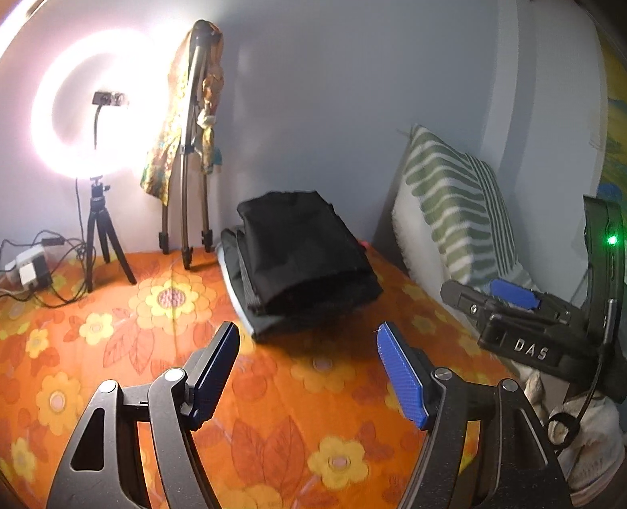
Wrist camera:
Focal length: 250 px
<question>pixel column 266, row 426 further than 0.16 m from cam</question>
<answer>Yes.</answer>
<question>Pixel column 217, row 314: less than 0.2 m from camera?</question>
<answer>No.</answer>
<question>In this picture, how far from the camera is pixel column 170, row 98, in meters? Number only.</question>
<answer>0.345</answer>
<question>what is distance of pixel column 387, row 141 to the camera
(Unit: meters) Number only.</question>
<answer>0.665</answer>
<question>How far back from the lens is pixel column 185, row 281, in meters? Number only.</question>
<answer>0.453</answer>
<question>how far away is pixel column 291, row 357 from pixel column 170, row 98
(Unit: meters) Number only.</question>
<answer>0.514</answer>
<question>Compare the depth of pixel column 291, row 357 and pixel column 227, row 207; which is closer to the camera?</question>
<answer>pixel column 291, row 357</answer>
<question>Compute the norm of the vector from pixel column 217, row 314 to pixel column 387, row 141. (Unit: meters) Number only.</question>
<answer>0.646</answer>
